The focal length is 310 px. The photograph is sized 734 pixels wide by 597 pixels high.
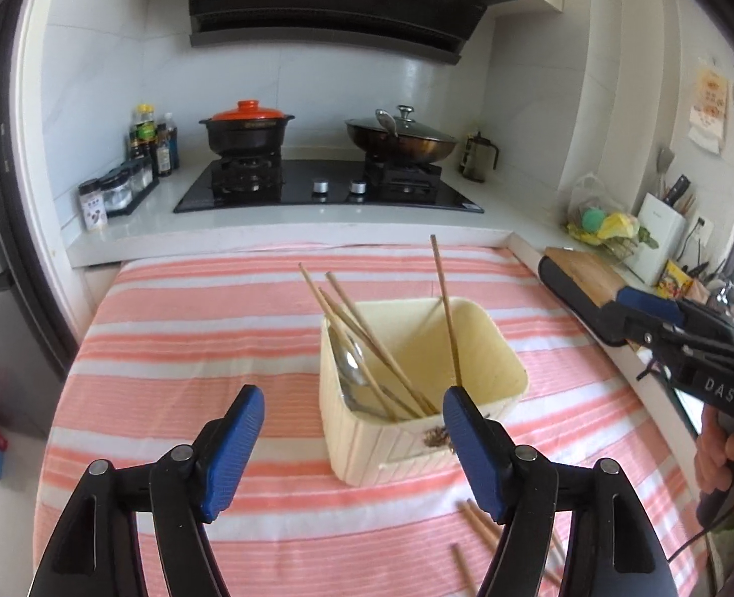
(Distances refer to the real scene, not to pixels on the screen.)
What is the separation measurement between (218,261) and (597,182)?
103.6 cm

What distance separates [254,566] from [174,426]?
0.168 m

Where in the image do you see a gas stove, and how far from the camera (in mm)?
(330, 187), 723 mm

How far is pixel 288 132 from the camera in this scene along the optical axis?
0.938m

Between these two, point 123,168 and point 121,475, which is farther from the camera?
point 123,168

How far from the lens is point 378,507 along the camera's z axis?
24.1cm

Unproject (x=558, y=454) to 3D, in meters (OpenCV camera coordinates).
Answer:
(0.239, 0.188, 0.295)

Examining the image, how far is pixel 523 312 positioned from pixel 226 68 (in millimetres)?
1087

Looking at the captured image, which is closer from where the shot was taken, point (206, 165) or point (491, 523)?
point (491, 523)

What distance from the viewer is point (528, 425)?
32.7 centimetres

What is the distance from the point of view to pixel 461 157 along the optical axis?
112.6cm

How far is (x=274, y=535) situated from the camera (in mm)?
204

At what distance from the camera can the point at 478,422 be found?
0.296 ft

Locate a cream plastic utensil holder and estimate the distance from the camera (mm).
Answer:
(404, 445), 208 mm

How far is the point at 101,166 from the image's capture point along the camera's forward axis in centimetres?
52.2

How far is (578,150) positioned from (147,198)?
3.953ft

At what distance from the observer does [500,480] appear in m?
0.067

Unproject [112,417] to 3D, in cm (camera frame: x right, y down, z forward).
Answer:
(-28.9, 13.4, 24.7)

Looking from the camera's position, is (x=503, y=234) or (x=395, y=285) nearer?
(x=395, y=285)
